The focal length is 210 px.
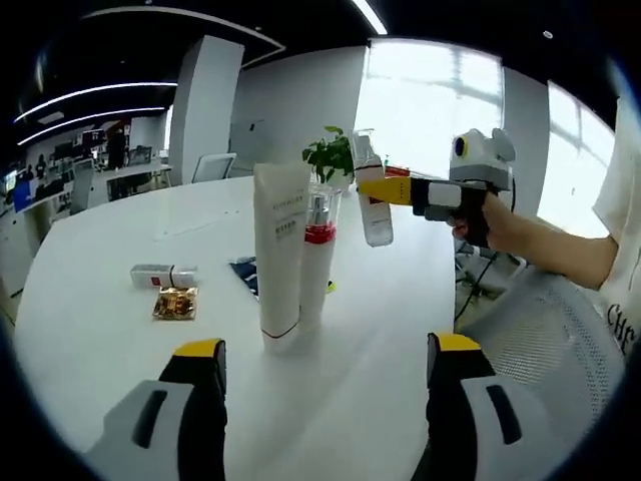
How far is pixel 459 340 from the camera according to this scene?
0.081 meters

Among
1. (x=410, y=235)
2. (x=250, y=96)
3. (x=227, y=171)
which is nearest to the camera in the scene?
(x=410, y=235)

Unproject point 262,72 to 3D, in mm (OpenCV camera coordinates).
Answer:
(-1008, -2699, 2514)

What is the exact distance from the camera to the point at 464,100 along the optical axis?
5.047 feet

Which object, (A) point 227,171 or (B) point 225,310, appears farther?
(A) point 227,171

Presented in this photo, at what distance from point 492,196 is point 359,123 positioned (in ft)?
8.104

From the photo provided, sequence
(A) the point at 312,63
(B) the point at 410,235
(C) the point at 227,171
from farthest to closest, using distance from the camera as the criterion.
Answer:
(A) the point at 312,63, (C) the point at 227,171, (B) the point at 410,235

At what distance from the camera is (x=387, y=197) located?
189 millimetres

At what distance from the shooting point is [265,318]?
18.1 centimetres

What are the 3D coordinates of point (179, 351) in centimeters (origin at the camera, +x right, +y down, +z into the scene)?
(-6.9, 5.3, 7.2)

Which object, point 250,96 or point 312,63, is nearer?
point 312,63

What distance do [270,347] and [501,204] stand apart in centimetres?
29.1

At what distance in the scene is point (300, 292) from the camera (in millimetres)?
213

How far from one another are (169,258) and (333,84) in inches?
108.69

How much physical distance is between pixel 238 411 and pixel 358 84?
9.307 ft

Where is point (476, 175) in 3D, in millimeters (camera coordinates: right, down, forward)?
(161, -69, 176)

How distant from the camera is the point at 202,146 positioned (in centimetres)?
221.5

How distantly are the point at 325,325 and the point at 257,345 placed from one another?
8.9 cm

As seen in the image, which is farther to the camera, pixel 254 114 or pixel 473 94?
pixel 254 114

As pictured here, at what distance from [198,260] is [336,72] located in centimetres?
282.7

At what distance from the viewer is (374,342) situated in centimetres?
23.6

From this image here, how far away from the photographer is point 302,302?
22.0 centimetres

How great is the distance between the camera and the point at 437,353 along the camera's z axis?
0.077 metres
